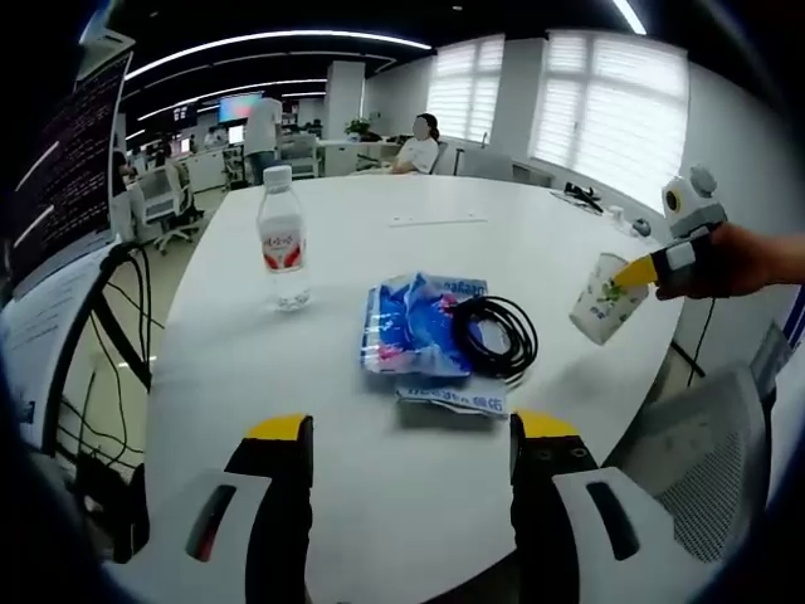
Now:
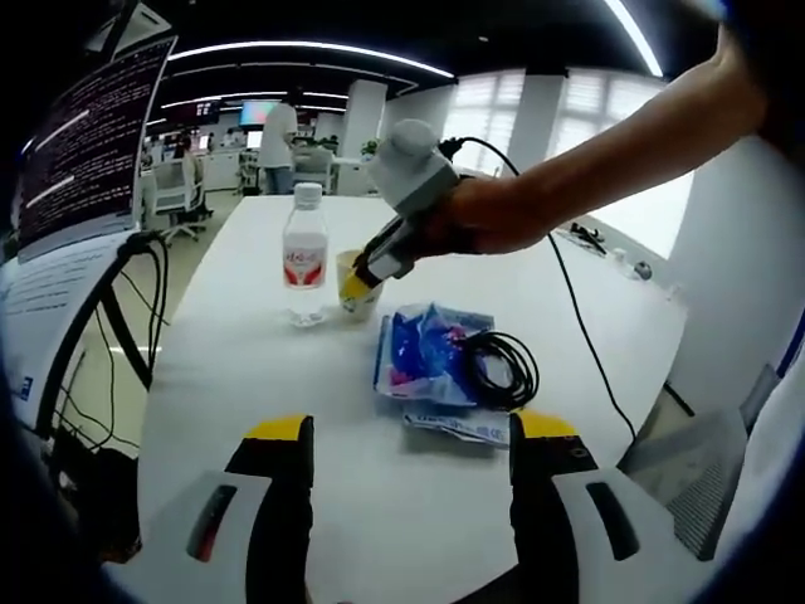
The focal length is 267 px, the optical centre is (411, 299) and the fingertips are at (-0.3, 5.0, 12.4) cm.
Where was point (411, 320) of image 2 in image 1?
[398, 291]
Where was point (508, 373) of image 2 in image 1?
[505, 338]
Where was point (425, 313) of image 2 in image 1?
[412, 283]
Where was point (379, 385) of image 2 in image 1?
[367, 361]
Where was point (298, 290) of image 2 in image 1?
[280, 273]
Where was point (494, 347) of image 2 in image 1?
[489, 312]
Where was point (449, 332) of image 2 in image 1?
[440, 300]
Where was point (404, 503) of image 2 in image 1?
[400, 483]
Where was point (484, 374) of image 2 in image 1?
[479, 341]
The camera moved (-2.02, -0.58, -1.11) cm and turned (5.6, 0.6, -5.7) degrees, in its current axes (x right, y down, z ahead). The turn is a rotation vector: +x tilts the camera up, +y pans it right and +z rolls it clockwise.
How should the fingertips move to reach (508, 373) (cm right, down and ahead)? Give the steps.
Match in image 1: (505, 338)
Lens distortion: too large to triangulate
Depth ≈ 31.6 cm
Right of the camera ≈ 12.5 cm
Down from the camera ≈ 9.4 cm
From the fingertips = (right, down, depth) − fingertips = (12.5, 9.4, 31.6) − (-0.3, 5.0, 12.4) = (12.8, 4.4, 19.2) cm
Between the fingers? no
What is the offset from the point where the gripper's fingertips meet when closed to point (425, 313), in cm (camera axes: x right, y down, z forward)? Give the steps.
Match in image 1: (412, 283)
Lens distortion: small
With the camera's turn undone = (412, 283) rotated by (-5.6, -0.6, 5.7) degrees = (409, 309)
Disparity in x = 409 − 425 = -16 px
Pixels from centre = 409 − 411 = -2 px
Depth = (focal length × move right − pixels from centre × move ahead) / disparity = (267 × (-2.02) − (-2) × (-1.11)) / (-16) = (-539.34 − 2.22) / (-16) = -541.56 / (-16) = 33.8 cm
Right of the camera = (x − centre x) × depth / focal length = (425 − 411) × 33.8 / 267 = 1.8 cm
Down from the camera = (y − centre y) × depth / focal length = (313 − 299) × 33.8 / 267 = 1.8 cm
From the fingertips = (right, down, depth) − fingertips = (1.8, 1.8, 33.8) − (-0.3, 5.0, 12.4) = (2.1, -3.2, 21.4) cm
Between the fingers? no
